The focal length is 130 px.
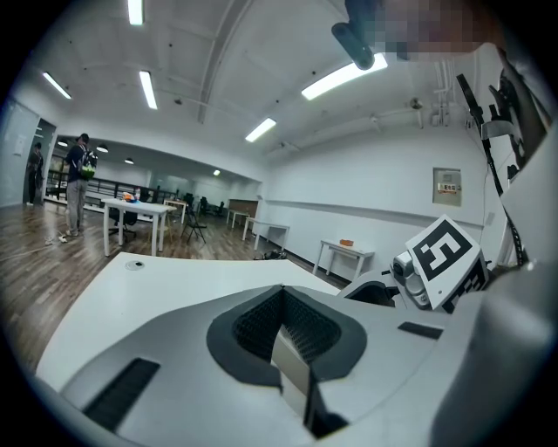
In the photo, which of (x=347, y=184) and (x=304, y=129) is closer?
(x=347, y=184)

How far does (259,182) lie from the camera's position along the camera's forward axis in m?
4.889

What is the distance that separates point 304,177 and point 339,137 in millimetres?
1309

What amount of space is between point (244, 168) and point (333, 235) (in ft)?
11.593

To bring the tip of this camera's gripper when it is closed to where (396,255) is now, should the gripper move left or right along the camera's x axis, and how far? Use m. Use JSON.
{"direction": "right", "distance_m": 1.823}

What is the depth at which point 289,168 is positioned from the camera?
12.780ft

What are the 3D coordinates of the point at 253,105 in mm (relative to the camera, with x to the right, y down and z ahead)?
(-651, -2701, 2442)

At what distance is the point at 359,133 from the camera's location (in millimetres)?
2222

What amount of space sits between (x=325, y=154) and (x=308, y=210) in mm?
1461

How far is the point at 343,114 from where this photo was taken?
2.097m

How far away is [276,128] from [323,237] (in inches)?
119.51

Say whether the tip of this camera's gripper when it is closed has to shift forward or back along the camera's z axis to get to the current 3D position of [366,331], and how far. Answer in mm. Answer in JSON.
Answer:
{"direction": "back", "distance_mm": 66}

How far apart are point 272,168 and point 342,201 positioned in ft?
10.138

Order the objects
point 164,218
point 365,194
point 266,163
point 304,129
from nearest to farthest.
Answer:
point 164,218, point 365,194, point 304,129, point 266,163

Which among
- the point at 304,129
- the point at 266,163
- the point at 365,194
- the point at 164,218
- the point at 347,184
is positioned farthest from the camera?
the point at 266,163

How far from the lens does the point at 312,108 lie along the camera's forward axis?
2.186 m

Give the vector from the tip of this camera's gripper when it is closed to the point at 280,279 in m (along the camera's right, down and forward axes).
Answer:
(-0.012, 0.177, 0.387)

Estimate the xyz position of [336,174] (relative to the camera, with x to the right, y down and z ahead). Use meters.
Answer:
(1.183, -1.028, 2.651)

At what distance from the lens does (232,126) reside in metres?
3.288

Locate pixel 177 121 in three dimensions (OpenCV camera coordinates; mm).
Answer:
(-2988, -2875, 2656)

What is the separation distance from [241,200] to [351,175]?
4.848 m

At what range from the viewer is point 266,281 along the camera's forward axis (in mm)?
459

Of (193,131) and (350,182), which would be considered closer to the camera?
(350,182)

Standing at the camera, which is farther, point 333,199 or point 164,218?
point 333,199

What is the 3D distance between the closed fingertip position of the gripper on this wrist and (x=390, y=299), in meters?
0.137

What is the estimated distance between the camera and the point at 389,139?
1762mm

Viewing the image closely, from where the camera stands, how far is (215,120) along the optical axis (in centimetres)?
303.2
